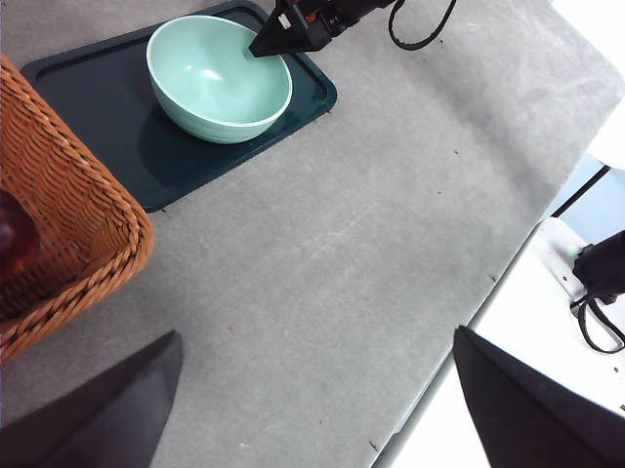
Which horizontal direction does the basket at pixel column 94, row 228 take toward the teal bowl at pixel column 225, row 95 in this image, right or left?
right
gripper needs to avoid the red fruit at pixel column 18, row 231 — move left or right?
right
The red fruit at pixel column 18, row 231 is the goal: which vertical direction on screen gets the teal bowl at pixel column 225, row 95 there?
down
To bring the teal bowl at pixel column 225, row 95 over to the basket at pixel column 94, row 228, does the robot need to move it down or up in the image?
down
